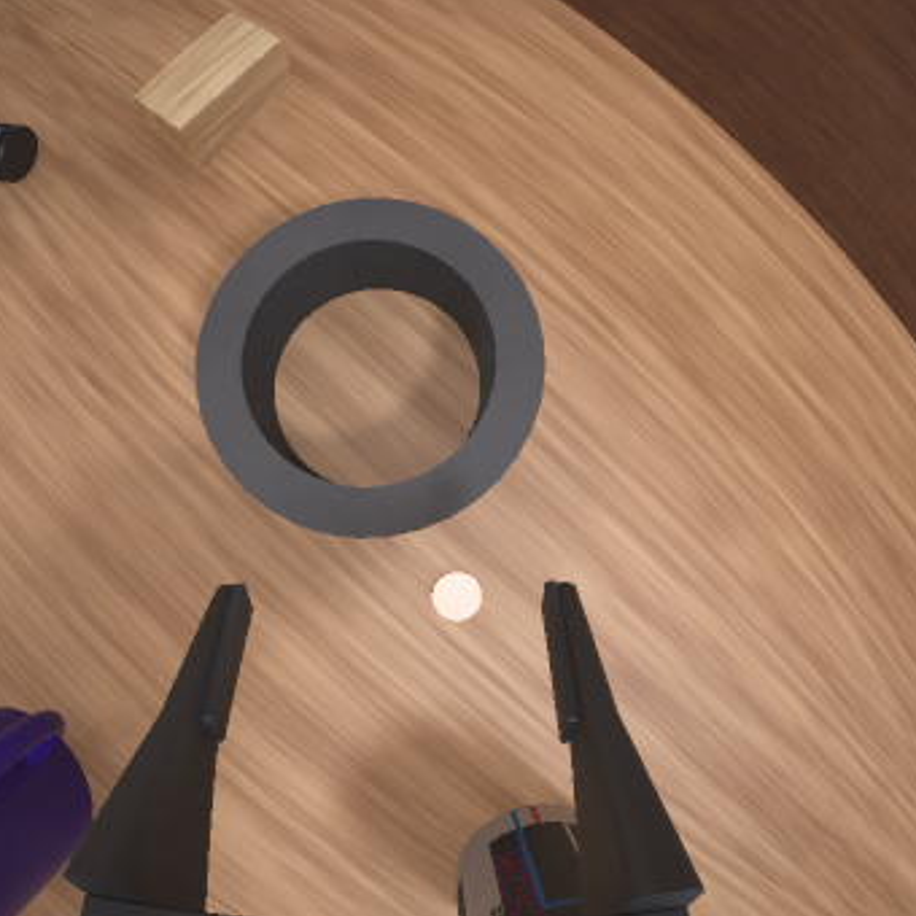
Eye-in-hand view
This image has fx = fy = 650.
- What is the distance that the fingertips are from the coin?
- 101 mm
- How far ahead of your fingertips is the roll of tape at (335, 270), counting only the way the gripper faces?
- 118 mm
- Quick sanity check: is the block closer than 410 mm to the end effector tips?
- Yes
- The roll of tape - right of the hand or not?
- No
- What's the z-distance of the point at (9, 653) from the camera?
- 226 mm
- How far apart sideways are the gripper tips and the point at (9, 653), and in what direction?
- Left: 174 mm
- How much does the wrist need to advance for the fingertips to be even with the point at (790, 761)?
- 20 mm
